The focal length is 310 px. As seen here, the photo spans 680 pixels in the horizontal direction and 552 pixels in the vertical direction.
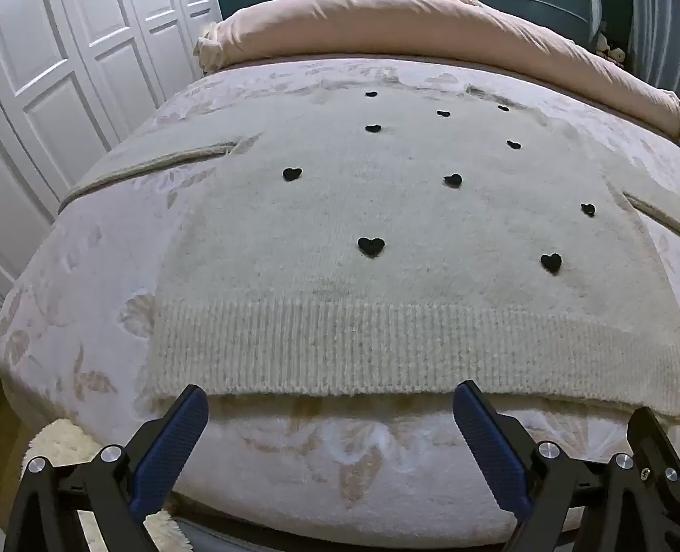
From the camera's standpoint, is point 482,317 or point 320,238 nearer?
point 482,317

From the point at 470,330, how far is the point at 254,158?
28.7 cm

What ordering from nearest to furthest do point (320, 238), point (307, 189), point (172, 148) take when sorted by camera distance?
1. point (320, 238)
2. point (307, 189)
3. point (172, 148)

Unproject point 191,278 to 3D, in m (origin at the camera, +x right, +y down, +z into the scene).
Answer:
(-0.119, 0.000, 0.228)

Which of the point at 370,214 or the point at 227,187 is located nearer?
the point at 370,214

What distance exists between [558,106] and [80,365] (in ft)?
2.814

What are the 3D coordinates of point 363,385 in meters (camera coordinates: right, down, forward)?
(0.014, 0.063, 0.171)

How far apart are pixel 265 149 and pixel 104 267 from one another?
224 mm

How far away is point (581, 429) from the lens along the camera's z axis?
0.139 m

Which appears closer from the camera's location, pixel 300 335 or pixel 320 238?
pixel 300 335

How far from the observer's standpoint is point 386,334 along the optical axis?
0.190m

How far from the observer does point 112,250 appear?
259 mm

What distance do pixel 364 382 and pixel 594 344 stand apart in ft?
0.553

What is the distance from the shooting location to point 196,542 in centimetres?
12.7

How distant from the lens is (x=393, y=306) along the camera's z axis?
201mm

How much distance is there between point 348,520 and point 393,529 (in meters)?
0.025

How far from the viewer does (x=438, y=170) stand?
28.8cm

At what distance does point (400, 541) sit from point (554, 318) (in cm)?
17.5

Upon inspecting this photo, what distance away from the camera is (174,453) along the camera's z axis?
71 mm

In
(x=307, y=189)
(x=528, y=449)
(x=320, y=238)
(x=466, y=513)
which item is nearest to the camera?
(x=528, y=449)

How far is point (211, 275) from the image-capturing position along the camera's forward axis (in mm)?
228

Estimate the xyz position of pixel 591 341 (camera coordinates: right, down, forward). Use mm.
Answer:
(180, 42, 163)

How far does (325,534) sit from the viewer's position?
126 mm
